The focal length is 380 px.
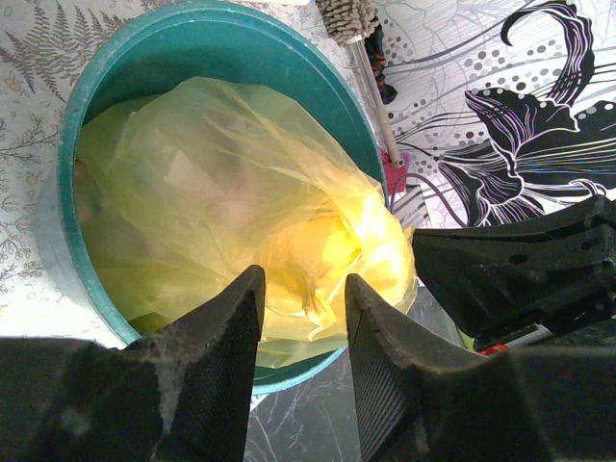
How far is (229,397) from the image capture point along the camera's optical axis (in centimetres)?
8.6

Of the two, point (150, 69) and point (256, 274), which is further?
point (150, 69)

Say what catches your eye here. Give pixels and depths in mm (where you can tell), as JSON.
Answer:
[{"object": "bin", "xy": [67, 184], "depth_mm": 158}, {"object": "bag", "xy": [242, 192]}]

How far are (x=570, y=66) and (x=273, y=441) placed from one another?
79.0 centimetres

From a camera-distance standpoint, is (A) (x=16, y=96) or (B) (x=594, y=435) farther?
(A) (x=16, y=96)

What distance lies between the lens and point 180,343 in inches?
2.97

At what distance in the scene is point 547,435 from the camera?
0.03 meters

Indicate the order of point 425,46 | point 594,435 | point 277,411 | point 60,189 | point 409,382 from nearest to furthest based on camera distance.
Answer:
point 594,435
point 409,382
point 60,189
point 277,411
point 425,46

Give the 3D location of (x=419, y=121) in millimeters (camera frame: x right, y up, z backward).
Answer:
(256, 265, -853)

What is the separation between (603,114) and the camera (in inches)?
24.82

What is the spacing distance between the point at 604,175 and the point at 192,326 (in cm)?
81.4

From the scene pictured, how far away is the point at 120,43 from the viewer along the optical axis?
0.18 metres

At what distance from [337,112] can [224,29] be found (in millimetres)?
116

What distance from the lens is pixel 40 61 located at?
0.39 m

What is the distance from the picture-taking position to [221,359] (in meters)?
0.08

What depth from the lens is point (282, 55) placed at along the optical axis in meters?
0.28

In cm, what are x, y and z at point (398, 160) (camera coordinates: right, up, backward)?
(19.9, 16.8, -81.4)

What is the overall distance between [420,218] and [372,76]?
1.167 ft
